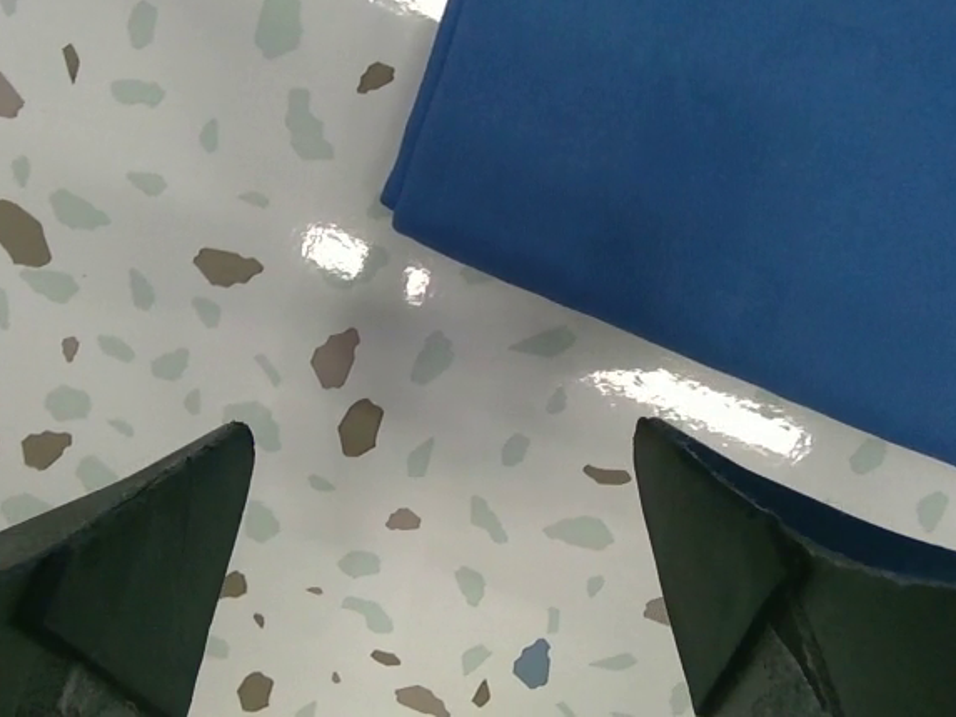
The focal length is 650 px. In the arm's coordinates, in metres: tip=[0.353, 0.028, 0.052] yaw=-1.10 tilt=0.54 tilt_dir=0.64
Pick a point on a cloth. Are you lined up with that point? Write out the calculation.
Cloth: pixel (714, 132)
Going straight down, the gripper lands at: (463, 365)
Gap right in the picture ≈ 0.061 m
Gap up in the picture ≈ 0.064 m
Picture right, in the arm's axes = (cos(yaw), sin(yaw)) = (cos(-1.10), sin(-1.10)) = (0.454, -0.891)
Picture up, in the arm's axes = (-sin(yaw), cos(yaw)) = (0.891, 0.454)
Move = gap right × picture right + gap up × picture up = 0.061 × (0.454, -0.891) + 0.064 × (0.891, 0.454) = (0.085, -0.025) m
Goal = tip + move = (0.353, 0.028) + (0.085, -0.025) = (0.438, 0.003) m
Length of the move = √(0.085² + (-0.025)²) = 0.089 m
Lined up (within 0.02 m)? 0.089 ≥ 0.02, so no
